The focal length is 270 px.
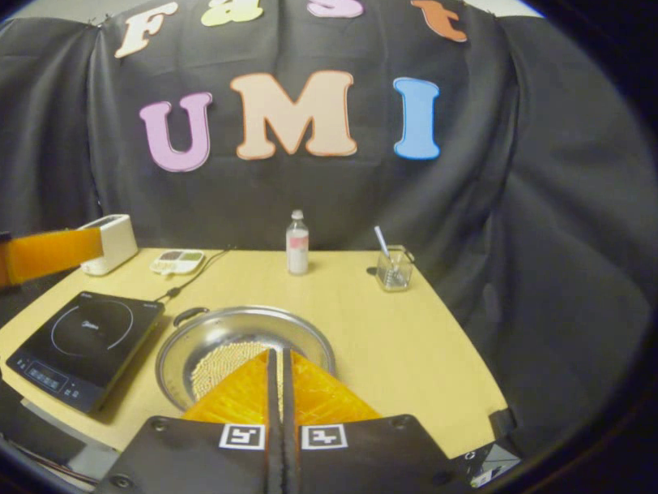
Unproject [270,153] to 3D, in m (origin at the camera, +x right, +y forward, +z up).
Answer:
(-0.167, 0.719, 0.320)

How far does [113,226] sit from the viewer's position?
0.604 metres

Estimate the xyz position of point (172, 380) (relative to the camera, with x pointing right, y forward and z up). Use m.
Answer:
(-0.229, 0.293, -0.238)

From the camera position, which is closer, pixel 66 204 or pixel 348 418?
pixel 348 418

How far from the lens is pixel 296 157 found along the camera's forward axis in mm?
730

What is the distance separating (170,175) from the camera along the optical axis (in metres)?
0.727

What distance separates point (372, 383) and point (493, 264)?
73.6 cm

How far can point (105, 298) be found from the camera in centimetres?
42.7

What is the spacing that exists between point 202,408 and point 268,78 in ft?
2.752

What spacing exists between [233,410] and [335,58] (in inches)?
34.39

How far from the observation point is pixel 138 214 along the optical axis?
0.782 meters

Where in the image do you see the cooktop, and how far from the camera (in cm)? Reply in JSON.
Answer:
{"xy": [87, 343], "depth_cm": 28.9}

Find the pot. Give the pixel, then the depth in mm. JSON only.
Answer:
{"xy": [237, 335], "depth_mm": 439}

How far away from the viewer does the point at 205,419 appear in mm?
70

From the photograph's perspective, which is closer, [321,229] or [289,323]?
[289,323]

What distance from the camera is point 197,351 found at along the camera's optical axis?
38.2 centimetres

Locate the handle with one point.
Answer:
[188, 315]

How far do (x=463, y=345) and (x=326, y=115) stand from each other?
75.9cm

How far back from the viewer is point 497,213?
799 millimetres

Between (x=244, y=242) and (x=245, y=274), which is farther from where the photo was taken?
(x=244, y=242)
